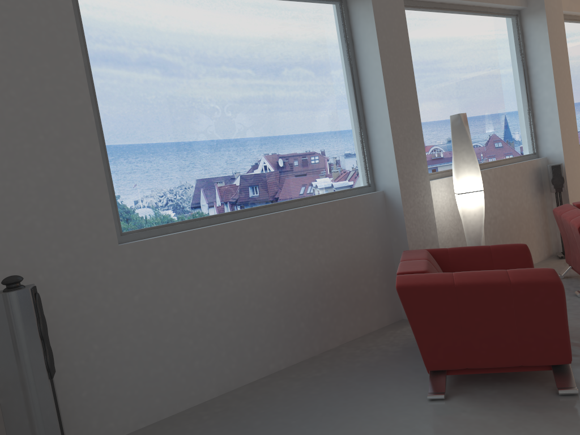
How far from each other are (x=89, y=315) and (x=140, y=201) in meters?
0.82

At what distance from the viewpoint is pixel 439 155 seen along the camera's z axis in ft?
17.1

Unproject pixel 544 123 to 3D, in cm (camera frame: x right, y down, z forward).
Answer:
(307, -113, 607)

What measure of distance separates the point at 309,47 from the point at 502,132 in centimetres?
280

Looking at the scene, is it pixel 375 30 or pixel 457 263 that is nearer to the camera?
pixel 457 263

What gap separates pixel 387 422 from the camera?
9.28 ft

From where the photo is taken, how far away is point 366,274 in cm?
441

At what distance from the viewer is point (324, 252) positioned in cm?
416

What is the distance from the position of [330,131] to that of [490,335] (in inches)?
86.8

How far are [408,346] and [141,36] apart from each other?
3.03 metres

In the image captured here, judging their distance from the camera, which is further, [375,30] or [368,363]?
[375,30]

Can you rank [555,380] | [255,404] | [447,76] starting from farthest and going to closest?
1. [447,76]
2. [255,404]
3. [555,380]

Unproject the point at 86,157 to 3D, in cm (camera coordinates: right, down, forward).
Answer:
(-127, -37, 314)

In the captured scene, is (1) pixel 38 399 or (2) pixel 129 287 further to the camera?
(2) pixel 129 287

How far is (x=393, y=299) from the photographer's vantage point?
4589mm

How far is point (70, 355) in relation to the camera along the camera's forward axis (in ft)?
10.0

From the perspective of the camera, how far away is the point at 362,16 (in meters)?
4.40

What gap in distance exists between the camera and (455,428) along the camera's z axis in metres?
2.65

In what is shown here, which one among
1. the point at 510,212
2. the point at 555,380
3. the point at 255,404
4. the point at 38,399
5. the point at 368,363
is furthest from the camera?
the point at 510,212

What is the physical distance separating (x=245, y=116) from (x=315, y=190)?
2.86 feet

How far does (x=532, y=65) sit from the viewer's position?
606 cm

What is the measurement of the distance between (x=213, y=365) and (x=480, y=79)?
426 centimetres

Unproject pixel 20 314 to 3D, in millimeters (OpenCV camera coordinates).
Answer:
(-1346, 483, 2510)
